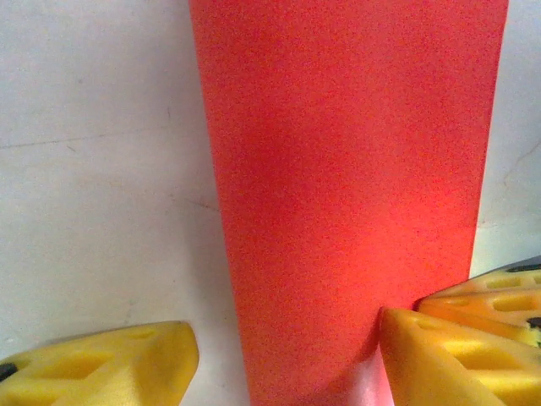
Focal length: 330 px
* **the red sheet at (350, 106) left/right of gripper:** Right
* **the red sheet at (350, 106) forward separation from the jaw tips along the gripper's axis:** 1.5 centimeters
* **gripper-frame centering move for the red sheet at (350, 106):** Right: 1.8 centimeters, up: 5.8 centimeters
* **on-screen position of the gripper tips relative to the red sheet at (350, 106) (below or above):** Below
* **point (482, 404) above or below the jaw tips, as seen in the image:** Below
